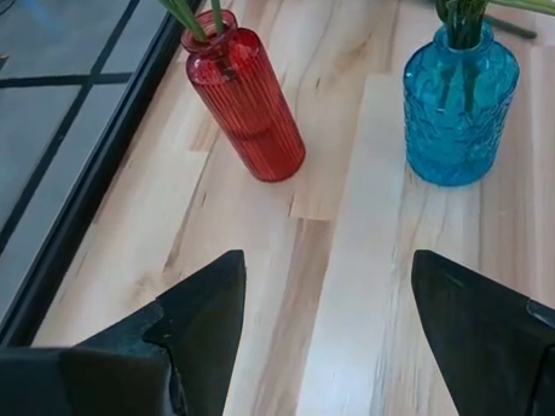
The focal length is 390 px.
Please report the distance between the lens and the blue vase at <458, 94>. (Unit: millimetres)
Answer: ~217 millimetres
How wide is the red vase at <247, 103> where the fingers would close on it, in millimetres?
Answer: ~50 millimetres
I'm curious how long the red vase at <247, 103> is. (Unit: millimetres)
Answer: ~137 millimetres
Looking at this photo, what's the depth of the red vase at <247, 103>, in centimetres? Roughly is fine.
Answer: ~26 centimetres
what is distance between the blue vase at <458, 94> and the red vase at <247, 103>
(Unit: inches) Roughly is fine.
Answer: ~5 inches
